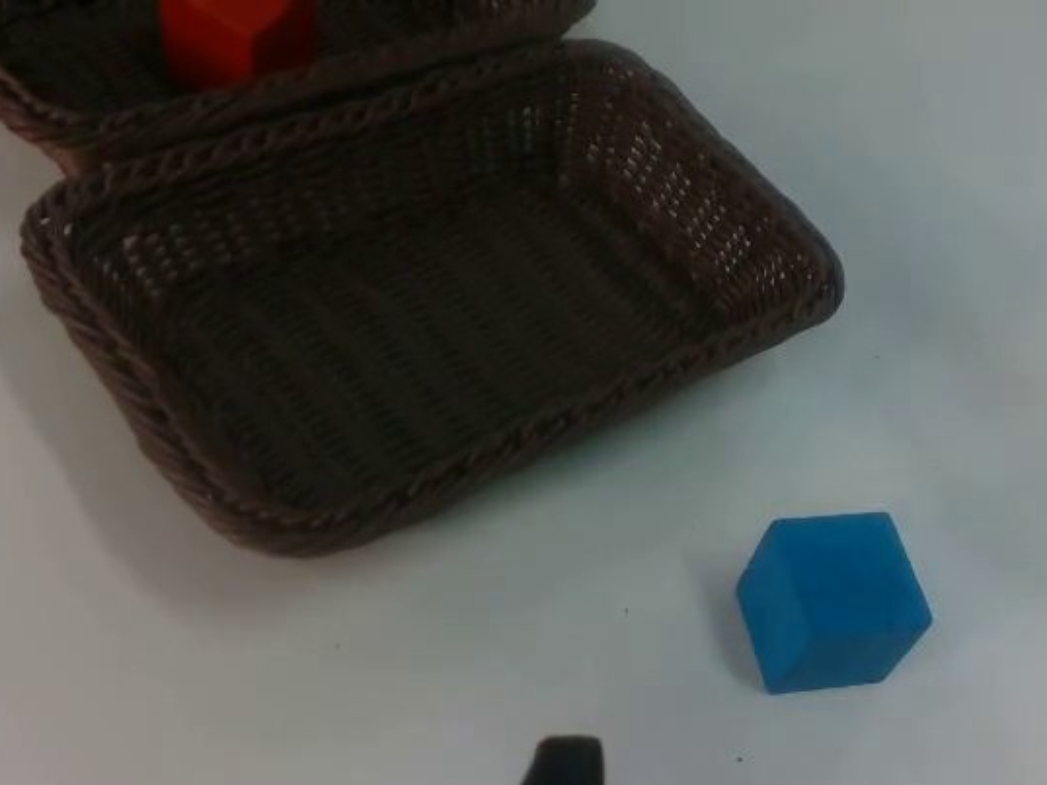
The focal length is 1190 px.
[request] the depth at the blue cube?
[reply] 42.8 cm
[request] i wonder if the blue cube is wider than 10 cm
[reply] no
